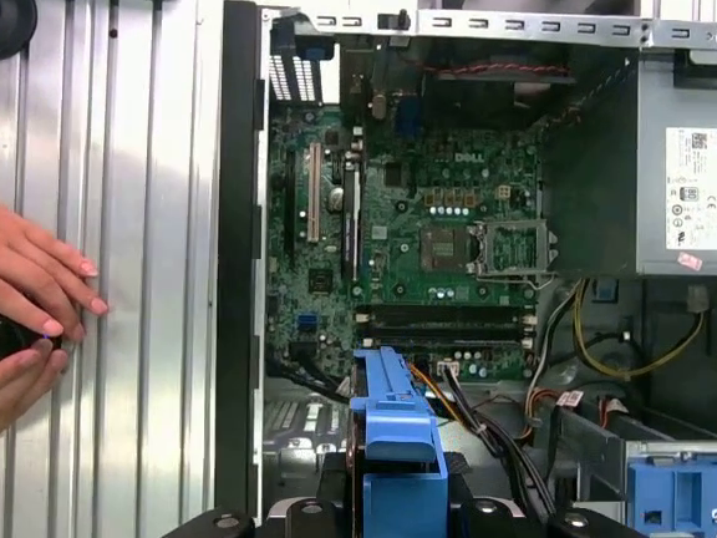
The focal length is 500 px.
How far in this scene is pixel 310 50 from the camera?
31.7cm

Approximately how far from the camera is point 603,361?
45.7cm

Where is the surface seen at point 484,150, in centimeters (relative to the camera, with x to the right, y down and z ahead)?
(11.5, -10.8, 45.3)

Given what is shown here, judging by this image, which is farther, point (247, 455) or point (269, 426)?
point (269, 426)

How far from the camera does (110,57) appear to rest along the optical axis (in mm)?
464

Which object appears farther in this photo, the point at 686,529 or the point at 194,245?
the point at 194,245

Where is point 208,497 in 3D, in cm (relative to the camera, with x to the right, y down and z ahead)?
(-13.7, 20.9, 44.4)

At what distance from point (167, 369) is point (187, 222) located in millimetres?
137

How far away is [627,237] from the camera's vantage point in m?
0.321

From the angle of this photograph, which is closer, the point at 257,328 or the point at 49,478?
the point at 257,328

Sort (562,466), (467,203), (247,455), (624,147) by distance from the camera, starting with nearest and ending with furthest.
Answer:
(247,455), (624,147), (562,466), (467,203)

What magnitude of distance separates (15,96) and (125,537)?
1.380ft

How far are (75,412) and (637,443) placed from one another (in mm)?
461

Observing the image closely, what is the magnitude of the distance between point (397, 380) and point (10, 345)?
0.375 m

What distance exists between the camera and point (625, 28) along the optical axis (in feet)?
0.987

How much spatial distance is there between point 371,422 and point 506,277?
34.7cm

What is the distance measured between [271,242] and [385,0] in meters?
0.256

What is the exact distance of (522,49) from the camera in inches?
11.99

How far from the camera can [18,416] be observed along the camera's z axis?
16.24 inches

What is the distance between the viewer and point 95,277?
45.2 centimetres

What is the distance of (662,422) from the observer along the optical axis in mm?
381

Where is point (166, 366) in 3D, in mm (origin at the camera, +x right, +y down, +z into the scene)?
(-178, 90, 453)

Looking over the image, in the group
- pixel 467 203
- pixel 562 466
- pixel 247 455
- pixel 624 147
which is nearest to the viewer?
pixel 247 455
